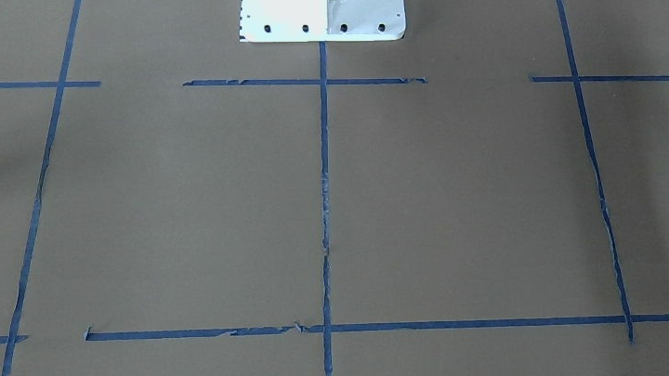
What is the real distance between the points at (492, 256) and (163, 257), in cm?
44.7
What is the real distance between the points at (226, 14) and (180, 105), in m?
0.18
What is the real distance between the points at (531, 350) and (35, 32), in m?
0.89
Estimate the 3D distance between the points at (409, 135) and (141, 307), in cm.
45.2
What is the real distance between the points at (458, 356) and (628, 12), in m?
0.67
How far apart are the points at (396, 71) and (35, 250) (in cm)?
58.2
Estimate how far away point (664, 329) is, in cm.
85.2
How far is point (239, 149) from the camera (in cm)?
93.8
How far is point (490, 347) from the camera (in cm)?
83.4
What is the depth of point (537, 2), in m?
1.08
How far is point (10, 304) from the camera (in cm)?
83.1
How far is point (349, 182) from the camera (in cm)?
92.3
